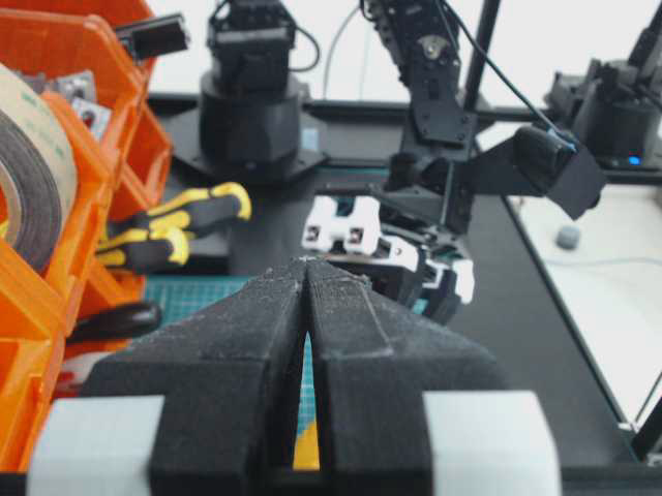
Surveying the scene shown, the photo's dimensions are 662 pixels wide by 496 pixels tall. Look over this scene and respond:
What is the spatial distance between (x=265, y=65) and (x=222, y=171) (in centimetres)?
12.7

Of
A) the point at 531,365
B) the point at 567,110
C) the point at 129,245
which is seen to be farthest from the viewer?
the point at 567,110

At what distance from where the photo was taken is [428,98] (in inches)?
19.00

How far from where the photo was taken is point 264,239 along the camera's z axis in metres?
0.66

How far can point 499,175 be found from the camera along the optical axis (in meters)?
0.45

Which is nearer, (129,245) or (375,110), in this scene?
(129,245)

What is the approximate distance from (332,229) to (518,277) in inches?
13.85

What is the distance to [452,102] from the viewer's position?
48.3 cm

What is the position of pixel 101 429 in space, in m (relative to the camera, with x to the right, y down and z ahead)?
(-0.017, 0.014, 0.050)

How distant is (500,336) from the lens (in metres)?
0.58

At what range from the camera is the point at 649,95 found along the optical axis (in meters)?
0.74

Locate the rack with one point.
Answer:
(41, 311)

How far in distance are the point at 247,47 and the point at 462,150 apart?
277 mm

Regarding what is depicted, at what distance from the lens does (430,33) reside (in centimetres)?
47.0

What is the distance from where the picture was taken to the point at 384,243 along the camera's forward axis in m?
0.37

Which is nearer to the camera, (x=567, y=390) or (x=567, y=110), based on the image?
(x=567, y=390)

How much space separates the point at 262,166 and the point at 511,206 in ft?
0.95

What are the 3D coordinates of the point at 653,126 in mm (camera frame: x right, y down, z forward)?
(400, -141, 782)
